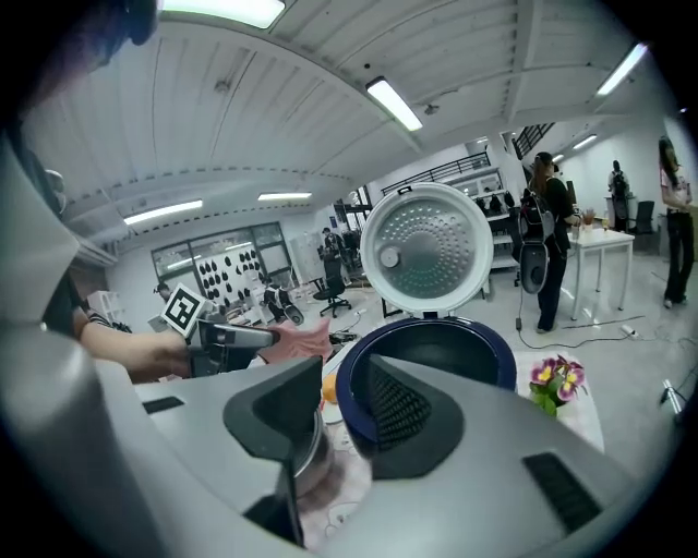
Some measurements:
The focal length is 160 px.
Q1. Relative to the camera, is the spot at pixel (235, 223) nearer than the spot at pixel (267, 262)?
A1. yes

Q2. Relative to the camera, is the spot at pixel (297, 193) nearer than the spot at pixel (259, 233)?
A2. yes

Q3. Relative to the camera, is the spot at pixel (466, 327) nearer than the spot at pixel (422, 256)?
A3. yes

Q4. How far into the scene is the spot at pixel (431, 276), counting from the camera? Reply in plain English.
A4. I'd say 0.32 m.

